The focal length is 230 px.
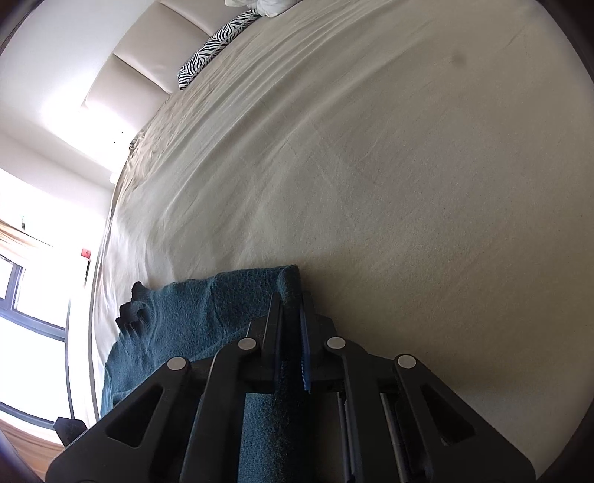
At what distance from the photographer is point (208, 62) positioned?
0.86 meters

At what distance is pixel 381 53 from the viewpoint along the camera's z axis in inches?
5.78

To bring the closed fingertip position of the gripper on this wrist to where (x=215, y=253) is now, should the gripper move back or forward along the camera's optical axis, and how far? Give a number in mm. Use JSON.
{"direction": "forward", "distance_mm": 69}

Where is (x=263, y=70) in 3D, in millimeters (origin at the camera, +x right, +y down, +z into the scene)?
(-43, -268, 285)

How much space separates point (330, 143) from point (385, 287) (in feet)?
0.34

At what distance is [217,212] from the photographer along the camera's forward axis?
21.6 centimetres

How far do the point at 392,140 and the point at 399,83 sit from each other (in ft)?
0.19

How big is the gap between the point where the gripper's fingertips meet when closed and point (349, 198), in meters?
0.07

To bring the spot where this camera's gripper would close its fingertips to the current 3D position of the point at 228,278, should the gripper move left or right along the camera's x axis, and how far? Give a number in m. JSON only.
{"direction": "left", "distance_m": 0.047}

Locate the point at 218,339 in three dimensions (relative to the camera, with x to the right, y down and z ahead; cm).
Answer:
(-5.5, 7.5, 15.6)

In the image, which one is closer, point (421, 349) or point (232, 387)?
point (232, 387)

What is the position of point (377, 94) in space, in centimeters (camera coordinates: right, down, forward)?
(6.4, -10.9, 13.7)

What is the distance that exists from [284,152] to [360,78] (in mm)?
95

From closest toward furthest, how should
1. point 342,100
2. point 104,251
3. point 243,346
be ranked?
1. point 243,346
2. point 342,100
3. point 104,251

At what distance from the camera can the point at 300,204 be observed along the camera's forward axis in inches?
5.96

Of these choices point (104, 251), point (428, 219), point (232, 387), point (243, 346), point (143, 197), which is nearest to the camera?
point (232, 387)

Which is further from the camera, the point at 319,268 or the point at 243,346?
the point at 319,268

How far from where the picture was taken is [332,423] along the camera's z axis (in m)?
0.09

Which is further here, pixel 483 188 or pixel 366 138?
pixel 366 138

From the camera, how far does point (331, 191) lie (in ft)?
0.46

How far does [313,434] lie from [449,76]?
0.820 ft

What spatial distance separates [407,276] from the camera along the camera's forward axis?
10.0 cm

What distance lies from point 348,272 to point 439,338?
6.0 centimetres

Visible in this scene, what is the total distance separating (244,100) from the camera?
10.94 inches

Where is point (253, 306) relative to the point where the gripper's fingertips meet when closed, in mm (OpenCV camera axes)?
(-26, 8, 18)

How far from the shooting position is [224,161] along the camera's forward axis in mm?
242

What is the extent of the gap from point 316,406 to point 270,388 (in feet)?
0.19
